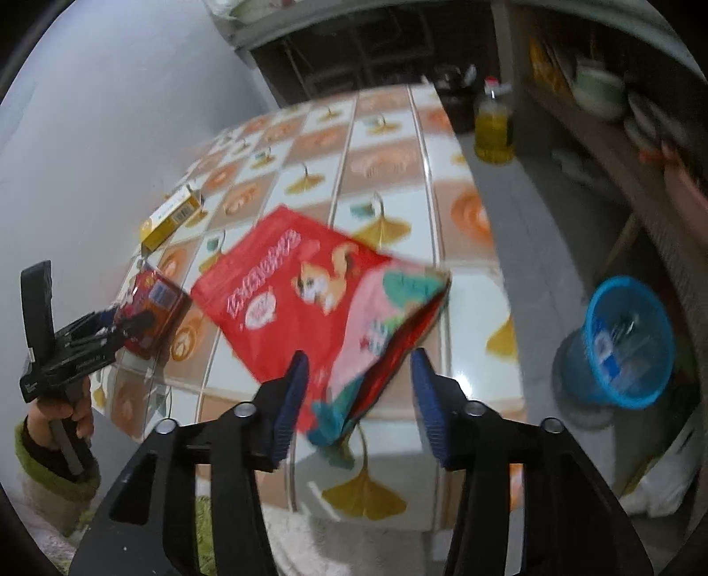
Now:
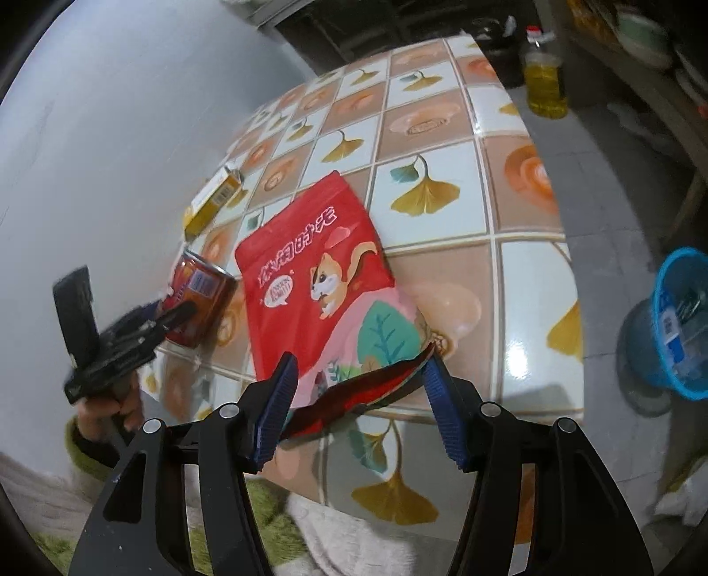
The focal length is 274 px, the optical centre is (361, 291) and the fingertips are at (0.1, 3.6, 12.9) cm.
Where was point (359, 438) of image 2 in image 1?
[326, 441]
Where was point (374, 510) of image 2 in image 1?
[344, 507]
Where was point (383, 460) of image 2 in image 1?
[350, 458]
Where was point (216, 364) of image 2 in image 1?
[173, 378]
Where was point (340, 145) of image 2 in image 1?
[302, 179]
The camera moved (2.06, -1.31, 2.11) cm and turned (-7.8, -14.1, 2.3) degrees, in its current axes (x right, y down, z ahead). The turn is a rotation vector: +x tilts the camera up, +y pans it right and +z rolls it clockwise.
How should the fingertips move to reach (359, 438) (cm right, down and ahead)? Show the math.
Match in image 1: (326, 441)
Lens distortion: large, but it mostly cancels out here
Without the rotation = (326, 441) rotated by (7.8, 14.1, -2.3) degrees = (399, 396)
Disparity in y = 396 - 438 = -42 px
Pixels from centre = 396 - 291 = 105 px
Depth = (focal length * move down - pixels from centre * move ahead) / disparity = (274 * (-1.31) - 105 * 2.11) / (-42) = (-358.94 - 221.55) / (-42) = -580.49 / (-42) = 13.8 cm
Right of the camera: about -0.1 cm
Down from the camera: about 8.3 cm
Offset = (right, down, depth) - fingertips = (-0.1, 8.3, 13.8) - (0.1, 3.6, 12.9) = (-0.2, 4.7, 0.9) cm
If I closed now, would that point be between the fingertips? no
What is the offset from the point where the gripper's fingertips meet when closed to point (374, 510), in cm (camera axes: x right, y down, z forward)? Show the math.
Match in image 1: (344, 507)
Lens distortion: too large to triangulate
Depth by eye: about 12.1 cm
Right of the camera: about 0.7 cm
Down from the camera: about 12.7 cm
Offset = (right, down, depth) - fingertips = (0.7, 12.7, 12.1) - (0.1, 3.6, 12.9) = (0.6, 9.1, -0.8) cm
If I closed now, would that point be between the fingertips? no
